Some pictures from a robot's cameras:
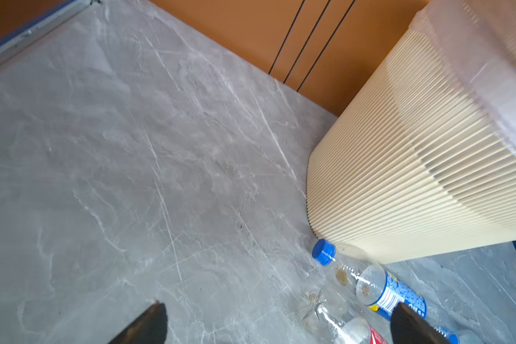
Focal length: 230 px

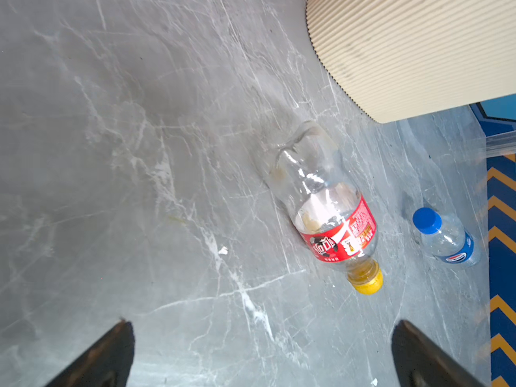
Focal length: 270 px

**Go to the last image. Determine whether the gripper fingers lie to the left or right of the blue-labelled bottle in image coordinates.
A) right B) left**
B) left

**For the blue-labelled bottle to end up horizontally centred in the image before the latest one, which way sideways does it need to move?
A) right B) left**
B) left

